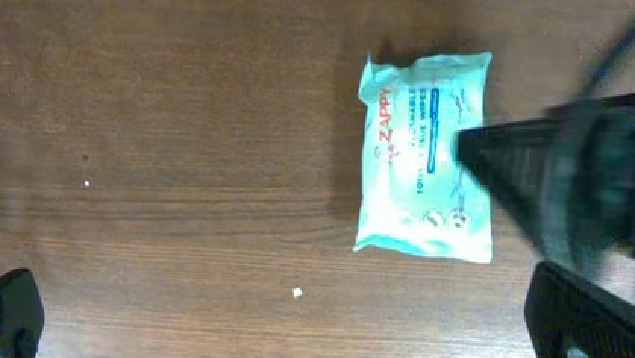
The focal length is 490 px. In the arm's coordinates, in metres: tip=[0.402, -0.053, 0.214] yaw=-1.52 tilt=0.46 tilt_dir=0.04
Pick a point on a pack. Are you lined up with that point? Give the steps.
Pack: at (426, 155)
Spot straight below the gripper: (284, 172)
Gap right in the picture ≈ 0.081 m
Gap up in the picture ≈ 0.015 m
Picture right, in the arm's axes = (cos(yaw), sin(yaw)) = (cos(-1.52), sin(-1.52)) = (0.051, -0.999)
Picture up, in the arm's axes = (-sin(yaw), cos(yaw)) = (0.999, 0.051)
Move = gap right * picture right + gap up * picture up = 0.081 * (0.051, -0.999) + 0.015 * (0.999, 0.051) = (0.019, -0.080) m
Goal = tip + move = (0.402, -0.053) + (0.019, -0.080) = (0.421, -0.133) m
Distance to move = sqrt(0.019^2 + (-0.080)^2) = 0.082 m
Lined up (within 0.02 m)? 0.082 >= 0.02, so no
